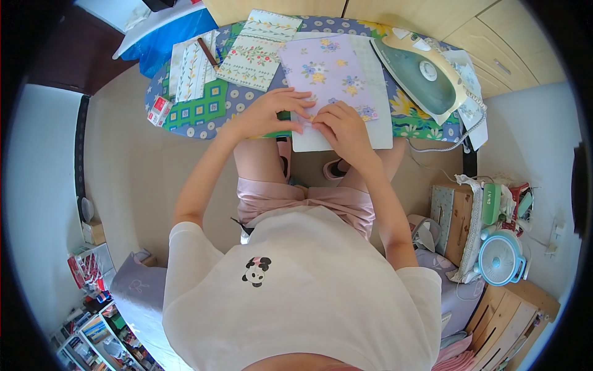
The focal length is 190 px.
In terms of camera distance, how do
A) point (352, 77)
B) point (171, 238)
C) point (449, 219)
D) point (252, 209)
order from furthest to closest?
point (449, 219) > point (252, 209) > point (352, 77) > point (171, 238)

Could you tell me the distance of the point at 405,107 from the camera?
1.082 ft

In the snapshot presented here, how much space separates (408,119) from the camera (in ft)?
1.09

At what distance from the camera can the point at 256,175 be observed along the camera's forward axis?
0.48m

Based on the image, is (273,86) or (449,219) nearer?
(273,86)

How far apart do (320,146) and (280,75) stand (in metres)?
0.16

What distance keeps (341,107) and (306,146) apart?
0.323ft

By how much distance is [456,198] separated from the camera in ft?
2.06

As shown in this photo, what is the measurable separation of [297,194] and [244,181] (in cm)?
18.2

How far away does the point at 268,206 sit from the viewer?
494mm

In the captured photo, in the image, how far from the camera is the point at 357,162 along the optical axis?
0.30m

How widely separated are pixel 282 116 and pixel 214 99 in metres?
0.15

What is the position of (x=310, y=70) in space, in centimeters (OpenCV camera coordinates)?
(2.8, -23.5, 32.1)

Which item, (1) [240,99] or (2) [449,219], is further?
(2) [449,219]

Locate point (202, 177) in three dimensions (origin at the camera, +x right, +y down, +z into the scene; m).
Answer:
(-0.167, -0.022, 0.309)

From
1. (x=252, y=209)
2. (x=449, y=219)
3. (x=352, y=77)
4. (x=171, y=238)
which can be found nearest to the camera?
(x=171, y=238)

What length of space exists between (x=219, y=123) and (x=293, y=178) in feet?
1.69

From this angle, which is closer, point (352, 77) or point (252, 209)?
point (352, 77)

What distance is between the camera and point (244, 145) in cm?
42.7

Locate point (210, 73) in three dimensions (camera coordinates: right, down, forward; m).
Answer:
(-0.178, -0.242, 0.312)

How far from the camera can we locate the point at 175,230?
282 millimetres

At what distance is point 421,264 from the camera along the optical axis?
69.0 cm

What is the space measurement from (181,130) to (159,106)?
8.1 cm
